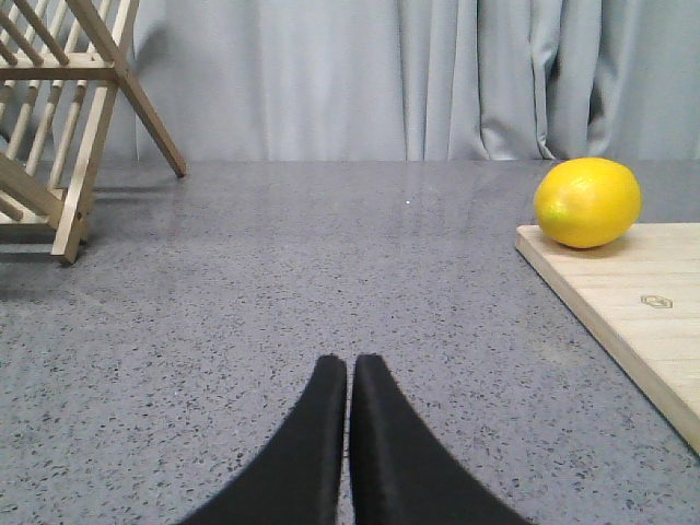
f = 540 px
Question: With the lemon at (587, 201) as zero, what's the depth of the wooden rack at (94, 133)?
Answer: Around 3.6 inches

Question: I'm trying to figure out if the spot at pixel (130, 423) or the spot at pixel (411, 90) is closer to the camera. Which?
Answer: The spot at pixel (130, 423)

Question: How far does the spot at pixel (486, 432) lie from the point of view of this shot?
Answer: Around 9.6 inches

Question: distance from camera to the spot at pixel (664, 509)?
Answer: Around 8.0 inches

Question: Tell me how far into the scene the spot at pixel (619, 267) sits, measured from the camera.
Answer: Around 14.5 inches

